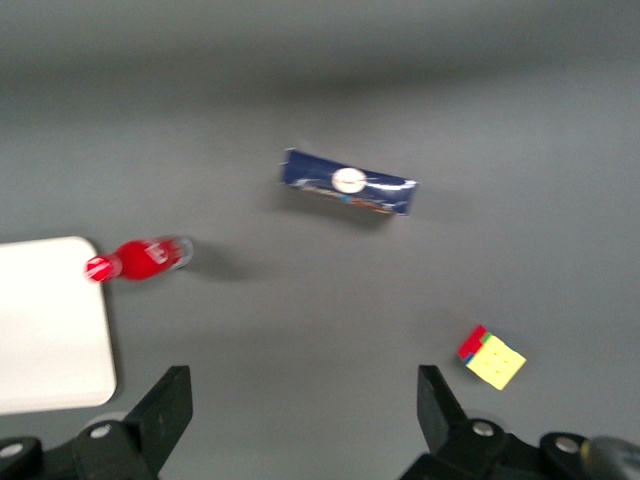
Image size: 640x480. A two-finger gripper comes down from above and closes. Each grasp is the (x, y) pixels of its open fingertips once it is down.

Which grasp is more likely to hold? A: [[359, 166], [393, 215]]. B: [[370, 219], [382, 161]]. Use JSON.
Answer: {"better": "B", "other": "finger_hits_object"}

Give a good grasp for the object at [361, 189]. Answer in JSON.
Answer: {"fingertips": [[340, 205], [353, 159]]}

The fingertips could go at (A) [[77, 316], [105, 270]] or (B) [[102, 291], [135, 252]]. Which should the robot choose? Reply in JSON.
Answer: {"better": "B", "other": "finger_hits_object"}

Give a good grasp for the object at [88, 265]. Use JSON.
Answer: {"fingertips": [[84, 249], [137, 286]]}

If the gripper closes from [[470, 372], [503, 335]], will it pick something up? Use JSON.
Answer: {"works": true}

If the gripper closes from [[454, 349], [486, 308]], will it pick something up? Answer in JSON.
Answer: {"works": false, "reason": "slips"}

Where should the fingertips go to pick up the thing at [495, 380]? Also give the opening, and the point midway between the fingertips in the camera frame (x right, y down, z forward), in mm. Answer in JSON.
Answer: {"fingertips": [[469, 371], [505, 337]], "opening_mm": 71, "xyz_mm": [234, 164, 552]}

